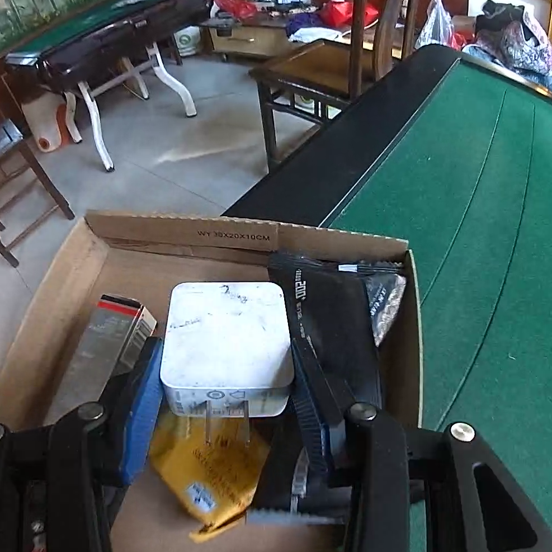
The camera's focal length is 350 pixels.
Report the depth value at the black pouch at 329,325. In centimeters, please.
13.2 centimeters
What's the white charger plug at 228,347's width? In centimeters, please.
4.1 centimeters
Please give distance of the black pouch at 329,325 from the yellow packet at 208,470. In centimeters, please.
7.9 centimeters
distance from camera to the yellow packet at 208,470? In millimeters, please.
124 millimeters
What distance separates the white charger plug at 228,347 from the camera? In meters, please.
0.108 meters
